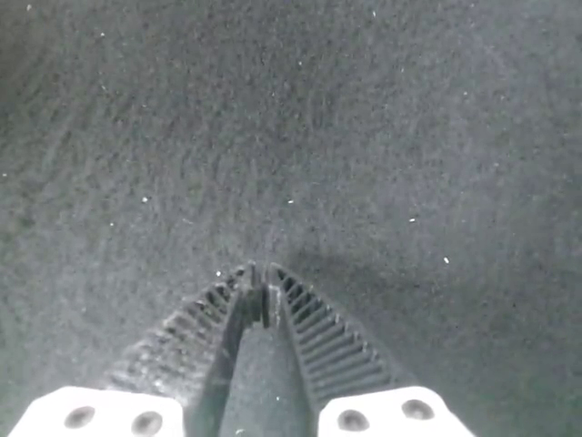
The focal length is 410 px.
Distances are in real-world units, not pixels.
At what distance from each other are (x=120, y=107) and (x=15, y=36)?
51 mm

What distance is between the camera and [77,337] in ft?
0.466

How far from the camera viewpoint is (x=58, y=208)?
146mm

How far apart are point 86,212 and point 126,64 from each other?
5.4cm

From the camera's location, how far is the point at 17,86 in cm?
15.1

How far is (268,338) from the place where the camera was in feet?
0.428

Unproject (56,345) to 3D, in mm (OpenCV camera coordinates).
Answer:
(-79, 46, 143)

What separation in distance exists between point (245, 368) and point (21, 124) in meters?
0.118

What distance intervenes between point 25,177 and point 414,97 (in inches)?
5.46

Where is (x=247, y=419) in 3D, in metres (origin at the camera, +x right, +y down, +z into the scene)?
(-0.012, 0.063, 0.127)

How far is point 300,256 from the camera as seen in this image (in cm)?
13.7

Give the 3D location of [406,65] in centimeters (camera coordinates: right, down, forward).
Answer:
(4.0, -4.9, 13.7)

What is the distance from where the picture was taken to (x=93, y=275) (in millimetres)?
143

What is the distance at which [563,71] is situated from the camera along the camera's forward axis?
0.436ft

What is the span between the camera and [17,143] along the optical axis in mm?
150

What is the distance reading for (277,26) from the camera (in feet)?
0.468

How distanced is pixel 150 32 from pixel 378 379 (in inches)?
5.28

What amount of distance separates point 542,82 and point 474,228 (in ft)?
0.170
